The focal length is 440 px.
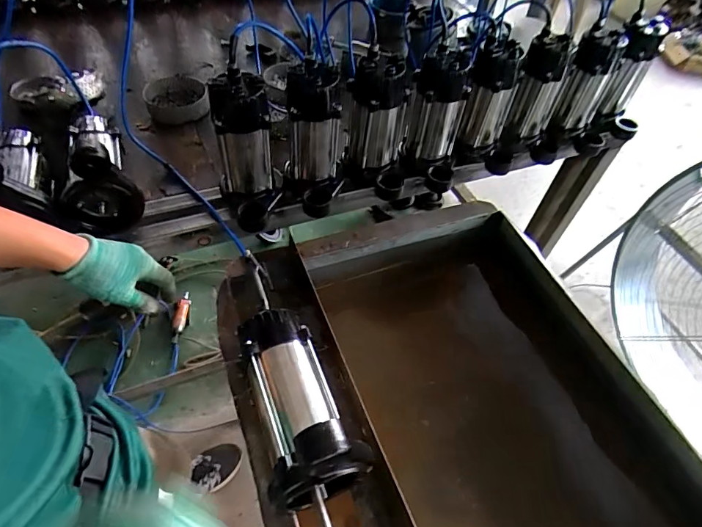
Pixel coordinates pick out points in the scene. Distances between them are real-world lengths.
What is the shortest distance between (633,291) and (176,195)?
119.3cm

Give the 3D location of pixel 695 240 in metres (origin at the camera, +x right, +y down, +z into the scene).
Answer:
(0.846, -0.057, 1.067)

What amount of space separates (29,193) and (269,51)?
28.78 inches

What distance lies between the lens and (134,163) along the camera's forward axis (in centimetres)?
87.4

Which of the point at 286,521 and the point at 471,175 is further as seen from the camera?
the point at 471,175

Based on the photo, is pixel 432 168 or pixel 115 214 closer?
pixel 115 214

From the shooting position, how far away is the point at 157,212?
811mm

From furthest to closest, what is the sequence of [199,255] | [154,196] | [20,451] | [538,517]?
[199,255]
[154,196]
[538,517]
[20,451]

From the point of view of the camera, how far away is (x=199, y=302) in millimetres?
1605

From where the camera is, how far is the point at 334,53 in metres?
1.173

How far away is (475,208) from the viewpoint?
0.884m

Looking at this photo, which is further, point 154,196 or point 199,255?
point 199,255

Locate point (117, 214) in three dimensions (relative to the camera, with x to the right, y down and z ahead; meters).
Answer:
(-0.404, -0.084, 0.757)

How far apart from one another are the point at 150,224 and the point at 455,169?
61.7 cm

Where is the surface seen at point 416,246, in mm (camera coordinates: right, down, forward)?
(129, -34, 865)

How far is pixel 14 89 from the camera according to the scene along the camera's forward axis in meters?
0.968

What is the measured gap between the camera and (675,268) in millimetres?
1124

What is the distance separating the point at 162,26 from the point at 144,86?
0.349 m

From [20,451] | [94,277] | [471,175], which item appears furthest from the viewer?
[471,175]

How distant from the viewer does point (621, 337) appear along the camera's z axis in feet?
3.980

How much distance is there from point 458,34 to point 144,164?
107.2 centimetres

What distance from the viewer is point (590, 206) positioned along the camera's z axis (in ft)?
6.883

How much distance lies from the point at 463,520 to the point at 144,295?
59.2 cm
